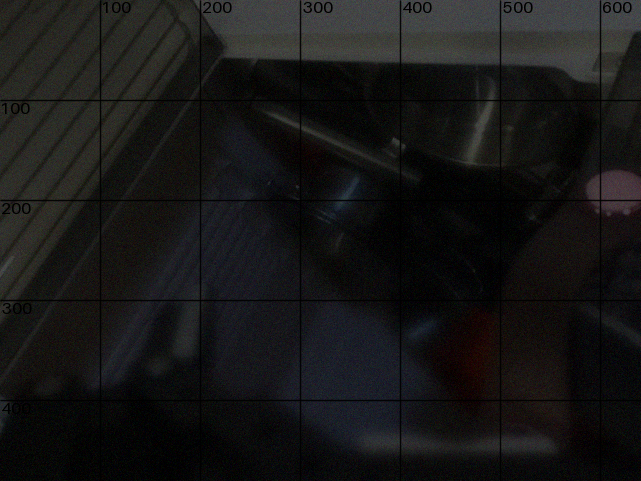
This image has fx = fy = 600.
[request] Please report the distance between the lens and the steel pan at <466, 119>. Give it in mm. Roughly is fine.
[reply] 326 mm
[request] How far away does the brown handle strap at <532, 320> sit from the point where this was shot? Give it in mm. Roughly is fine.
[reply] 159 mm
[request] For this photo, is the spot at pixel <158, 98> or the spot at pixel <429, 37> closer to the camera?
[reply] the spot at pixel <429, 37>
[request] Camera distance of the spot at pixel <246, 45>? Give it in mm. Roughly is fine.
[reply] 304 mm
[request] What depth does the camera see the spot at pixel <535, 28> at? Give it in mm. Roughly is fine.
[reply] 218 mm
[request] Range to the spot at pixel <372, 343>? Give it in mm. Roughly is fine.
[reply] 540 mm
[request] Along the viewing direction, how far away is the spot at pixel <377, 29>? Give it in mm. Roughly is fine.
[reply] 254 mm
